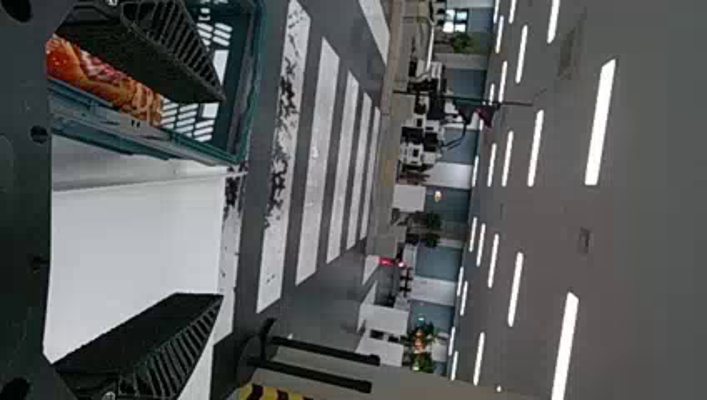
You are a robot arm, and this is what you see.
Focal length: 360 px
Prompt: How much distance separates the camera from the orange bag at pixel 100,79? Report lengths in metres.
Response: 0.30 m.

Prompt: Is the spot at pixel 225,332 set back farther from the camera than the spot at pixel 452,347?
Response: Nope.

Prompt: Report the depth value at the spot at pixel 469,359. Report lengths in metres.
Response: 9.39 m.

Prompt: Could you tell me how far apart the orange bag at pixel 100,79 and the spot at pixel 467,164 really are? Report lengths in metres.
Response: 15.08 m.

